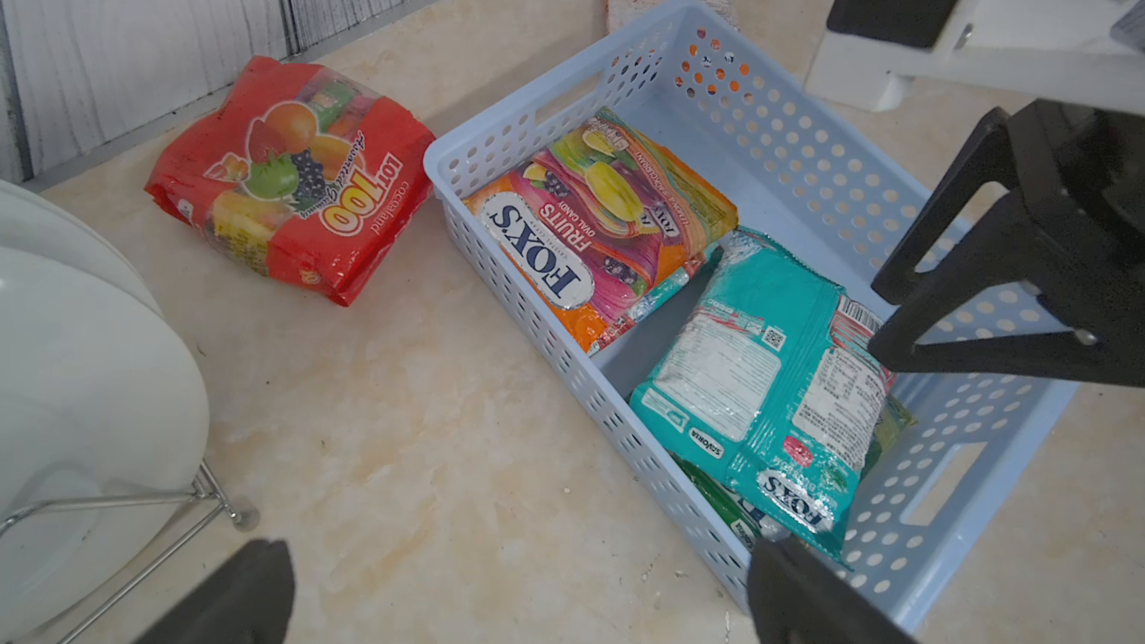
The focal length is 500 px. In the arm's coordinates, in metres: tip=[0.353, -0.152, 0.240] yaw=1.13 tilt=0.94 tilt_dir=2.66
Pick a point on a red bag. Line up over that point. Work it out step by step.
Red bag: at (287, 185)
Going straight down, the gripper lands at: (484, 541)
Offset right in the image ≈ -0.133 m
Offset up in the image ≈ 0.198 m
Image right, in the arm's axes = (cos(yaw), sin(yaw)) = (cos(1.13), sin(1.13)) = (0.427, 0.904)
Image up, in the arm's axes = (-sin(yaw), cos(yaw)) = (-0.904, 0.427)
Move = offset right · image right + offset up · image up = -0.133 · (0.427, 0.904) + 0.198 · (-0.904, 0.427) = (-0.236, -0.036) m
Goal = tip + move = (0.353, -0.152) + (-0.236, -0.036) = (0.117, -0.188) m
Length of the move = √((-0.236)² + (-0.036)²) = 0.239 m
Lined up before moving (within 0.02 m)? 0.239 ≥ 0.02, so no
